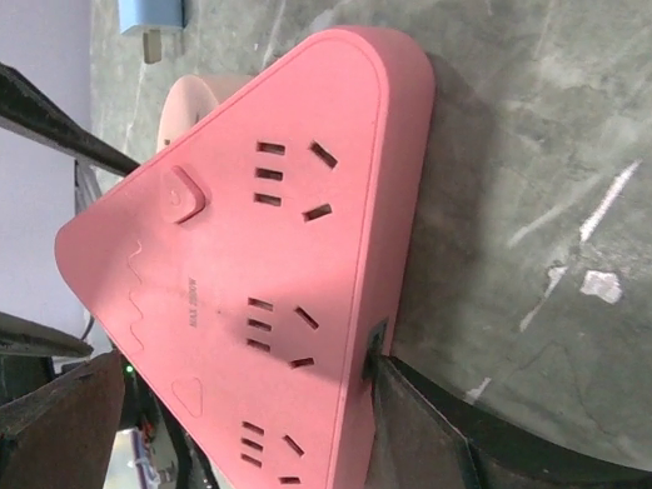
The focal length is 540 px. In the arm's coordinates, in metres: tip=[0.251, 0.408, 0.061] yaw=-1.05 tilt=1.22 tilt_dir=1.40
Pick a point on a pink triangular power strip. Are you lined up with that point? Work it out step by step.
Pink triangular power strip: at (230, 262)
Where the gripper would land, going straight down: (264, 363)
Gap right in the picture ≈ -0.006 m
Gap up in the picture ≈ 0.029 m
Picture right, in the arm's axes = (cos(yaw), sin(yaw)) = (cos(-1.05), sin(-1.05)) = (0.498, -0.867)
Picture up, in the arm's axes = (-sin(yaw), cos(yaw)) = (0.867, 0.498)
Move = gap right × picture right + gap up × picture up = -0.006 × (0.498, -0.867) + 0.029 × (0.867, 0.498) = (0.022, 0.020) m
Goal = tip + move = (0.251, 0.408) + (0.022, 0.020) = (0.273, 0.428) m
Length of the move = √(0.022² + 0.020²) = 0.030 m
Lined up (within 0.02 m)? 0.030 ≥ 0.02, so no
